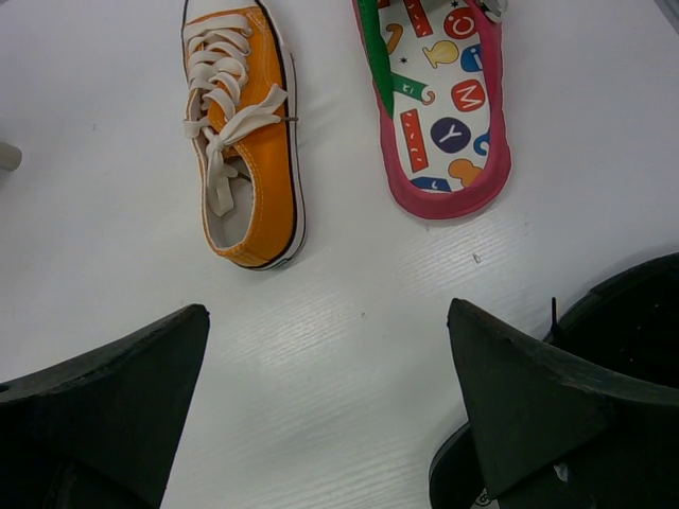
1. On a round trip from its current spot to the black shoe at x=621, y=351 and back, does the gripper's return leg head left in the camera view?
Yes.
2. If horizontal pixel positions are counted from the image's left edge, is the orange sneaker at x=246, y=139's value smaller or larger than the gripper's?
Smaller.
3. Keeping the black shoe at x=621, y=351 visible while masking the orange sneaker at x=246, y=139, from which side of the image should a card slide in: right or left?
Left.
